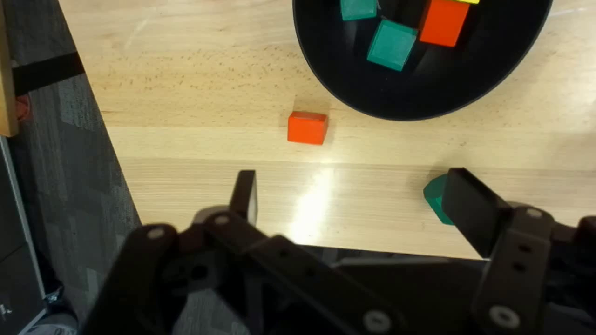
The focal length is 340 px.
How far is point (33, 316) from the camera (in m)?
1.890
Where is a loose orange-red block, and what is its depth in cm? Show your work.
Position in the image: (307, 130)
Edges: (287, 125), (326, 130)
Span in pixels = √((326 - 287)² + (130 - 125)²) = 39 px
True span ≈ 4.0 cm
Distance = focal length · true span / span in pixels = 340 · 4.0 / 39 = 34.9 cm
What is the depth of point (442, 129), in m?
0.339
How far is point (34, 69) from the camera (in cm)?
72.9
